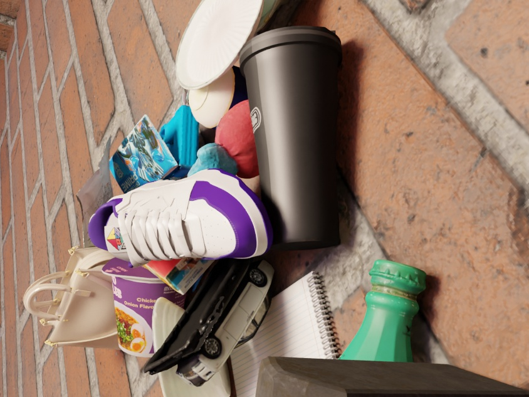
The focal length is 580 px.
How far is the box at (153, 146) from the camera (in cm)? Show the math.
Opposite edges: (109, 160), (197, 137)
Real span across the line of sight ~ 13.9 cm
Apparent span = sqrt((197 - 109)**2 + (160 - 137)**2) = 91 px
Depth = focal length * real span / apparent span = 580 * 13.9 / 91 = 88.6 cm
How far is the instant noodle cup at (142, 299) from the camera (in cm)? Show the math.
Opposite edges: (108, 260), (182, 306)
Real span across the line of sight ~ 12.3 cm
Apparent span = sqrt((182 - 108)**2 + (306 - 260)**2) = 87 px
Depth = focal length * real span / apparent span = 580 * 12.3 / 87 = 82.0 cm
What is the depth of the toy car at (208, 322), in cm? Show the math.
Opposite edges: (263, 260), (180, 378)
Real span across the line of sight ~ 15.5 cm
Apparent span = sqrt((263 - 180)**2 + (378 - 260)**2) = 144 px
Depth = focal length * real span / apparent span = 580 * 15.5 / 144 = 62.4 cm
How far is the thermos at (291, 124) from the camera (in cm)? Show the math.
Opposite edges: (291, 26), (291, 249)
Real span across the line of sight ~ 22.8 cm
Apparent span = 249 - 26 = 223 px
Depth = focal length * real span / apparent span = 580 * 22.8 / 223 = 59.3 cm
